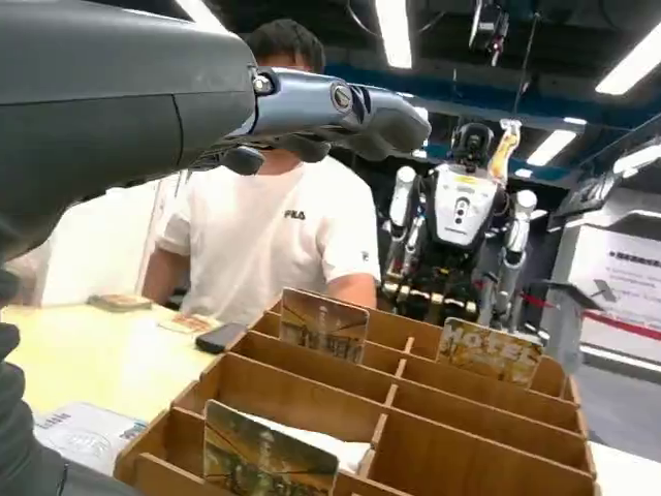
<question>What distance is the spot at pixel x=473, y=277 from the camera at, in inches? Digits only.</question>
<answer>83.7</answer>
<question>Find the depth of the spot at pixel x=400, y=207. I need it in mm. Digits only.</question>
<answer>2049</answer>
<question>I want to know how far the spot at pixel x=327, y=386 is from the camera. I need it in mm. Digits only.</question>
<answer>240</answer>
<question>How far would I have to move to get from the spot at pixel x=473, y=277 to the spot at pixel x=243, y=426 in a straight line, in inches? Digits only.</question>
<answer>82.3</answer>
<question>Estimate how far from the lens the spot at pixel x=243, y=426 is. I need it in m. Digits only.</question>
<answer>0.162</answer>
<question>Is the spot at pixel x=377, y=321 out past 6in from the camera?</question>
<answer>yes</answer>
